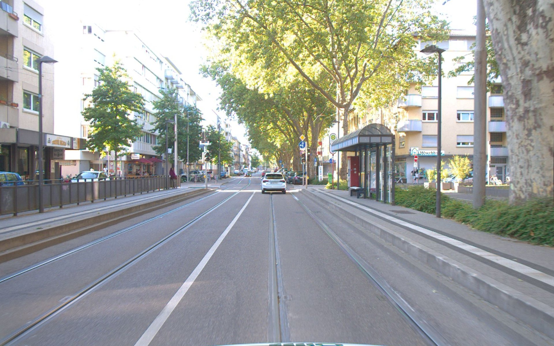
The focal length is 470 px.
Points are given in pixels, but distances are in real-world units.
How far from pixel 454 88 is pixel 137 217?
156 feet

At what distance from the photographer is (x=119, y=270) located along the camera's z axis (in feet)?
23.9

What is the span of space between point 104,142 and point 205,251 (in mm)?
28918

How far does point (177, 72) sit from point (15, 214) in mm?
69634

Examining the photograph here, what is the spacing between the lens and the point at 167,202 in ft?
69.4

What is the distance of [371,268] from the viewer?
749 centimetres

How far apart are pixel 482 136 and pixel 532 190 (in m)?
2.76

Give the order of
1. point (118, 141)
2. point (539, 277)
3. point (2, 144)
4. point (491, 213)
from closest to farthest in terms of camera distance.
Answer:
point (539, 277) → point (491, 213) → point (2, 144) → point (118, 141)

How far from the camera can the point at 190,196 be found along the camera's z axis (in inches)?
1027

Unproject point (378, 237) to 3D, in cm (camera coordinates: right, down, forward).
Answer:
(206, 136, 984)

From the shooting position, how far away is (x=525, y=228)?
27.5ft

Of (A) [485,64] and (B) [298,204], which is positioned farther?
(B) [298,204]

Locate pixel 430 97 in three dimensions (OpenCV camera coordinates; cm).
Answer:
(1749, -817, 5467)

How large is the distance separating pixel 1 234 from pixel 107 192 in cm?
1165

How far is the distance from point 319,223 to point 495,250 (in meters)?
7.21

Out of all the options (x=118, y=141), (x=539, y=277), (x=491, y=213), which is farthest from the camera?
(x=118, y=141)

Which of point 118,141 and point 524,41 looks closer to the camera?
point 524,41

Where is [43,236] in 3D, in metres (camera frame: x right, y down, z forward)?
(-4.90, 1.31, 9.60)

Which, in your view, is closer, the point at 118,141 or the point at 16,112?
the point at 16,112

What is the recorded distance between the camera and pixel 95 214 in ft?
42.9

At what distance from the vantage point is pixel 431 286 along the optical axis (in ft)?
20.2

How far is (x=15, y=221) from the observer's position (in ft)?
38.3

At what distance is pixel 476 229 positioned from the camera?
9.70 meters
